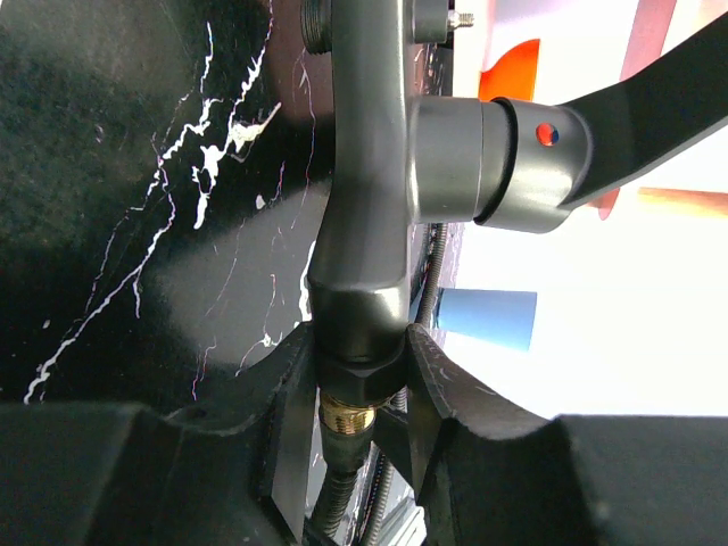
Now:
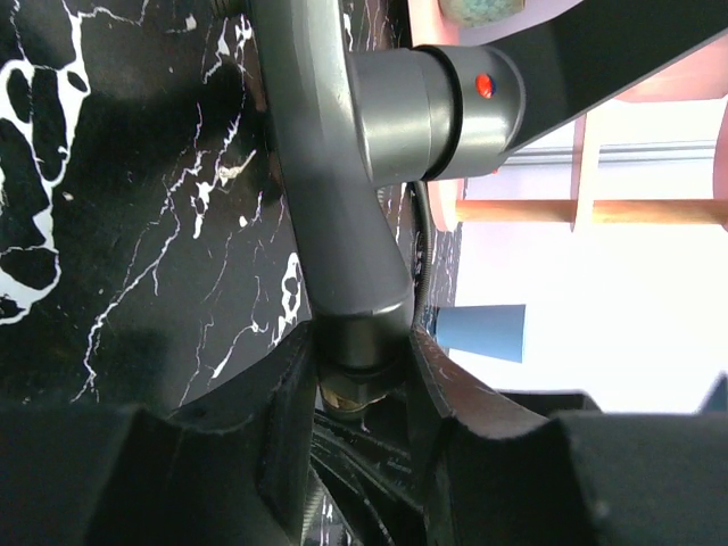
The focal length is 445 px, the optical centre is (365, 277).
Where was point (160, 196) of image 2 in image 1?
[148, 166]
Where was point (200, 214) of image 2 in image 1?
[205, 193]
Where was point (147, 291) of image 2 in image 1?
[126, 312]
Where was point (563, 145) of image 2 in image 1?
hidden
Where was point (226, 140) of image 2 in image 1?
[245, 85]
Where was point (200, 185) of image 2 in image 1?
[207, 151]
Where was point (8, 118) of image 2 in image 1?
out of view
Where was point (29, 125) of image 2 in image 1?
out of view
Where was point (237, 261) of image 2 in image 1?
[250, 256]
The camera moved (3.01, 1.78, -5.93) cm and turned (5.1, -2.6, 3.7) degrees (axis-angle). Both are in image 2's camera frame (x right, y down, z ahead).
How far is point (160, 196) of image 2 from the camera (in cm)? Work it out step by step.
In image 1: (148, 166)
Lens distortion: small
Corrected for the turn = (148, 166) rotated by (-5.1, 2.6, -3.7) degrees = (171, 222)
Disparity in y = 222 - 196 = 26 px
Pixels from centre = 222 - 277 = -55 px
Depth = (focal length × move down - pixels from centre × move ahead) / disparity = (445 × 1.78 - (-55) × (-5.93)) / 26 = (792.1 - 326.15) / 26 = 465.95 / 26 = 17.9 cm
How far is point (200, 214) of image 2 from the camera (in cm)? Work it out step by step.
In image 1: (205, 193)
Lens distortion: small
Corrected for the turn = (205, 193) rotated by (-5.1, 2.6, -3.7) degrees = (225, 244)
Disparity in y = 244 - 214 = 30 px
Pixels from centre = 244 - 277 = -33 px
Depth = (focal length × move down - pixels from centre × move ahead) / disparity = (445 × 1.78 - (-33) × (-5.93)) / 30 = (792.1 - 195.69) / 30 = 596.41 / 30 = 19.9 cm
